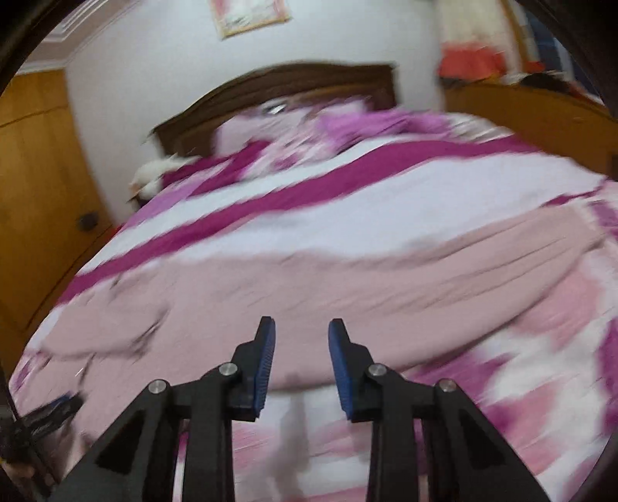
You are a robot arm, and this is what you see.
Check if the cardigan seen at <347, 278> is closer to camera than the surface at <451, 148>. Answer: Yes
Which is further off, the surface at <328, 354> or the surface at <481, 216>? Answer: surface at <481, 216>
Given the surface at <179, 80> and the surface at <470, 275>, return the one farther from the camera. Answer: surface at <179, 80>
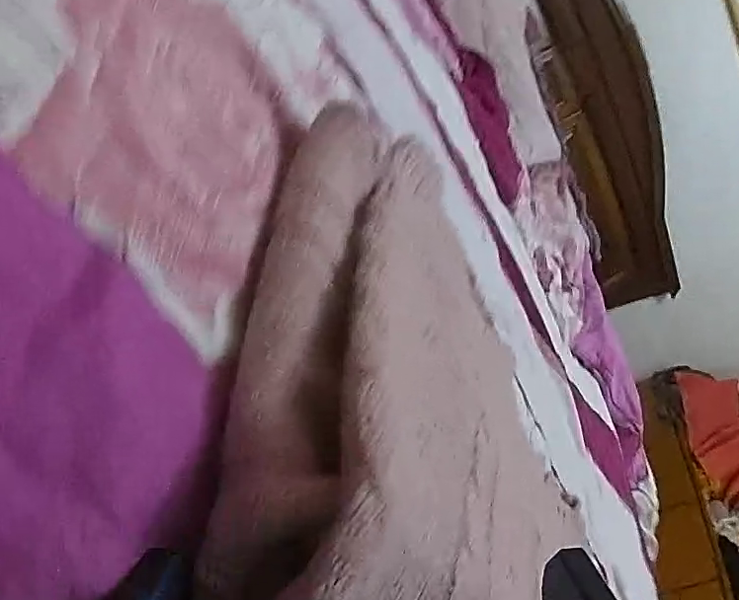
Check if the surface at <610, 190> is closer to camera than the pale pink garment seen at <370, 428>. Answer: No
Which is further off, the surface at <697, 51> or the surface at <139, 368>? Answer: surface at <697, 51>
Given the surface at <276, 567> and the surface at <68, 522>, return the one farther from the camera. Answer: surface at <276, 567>
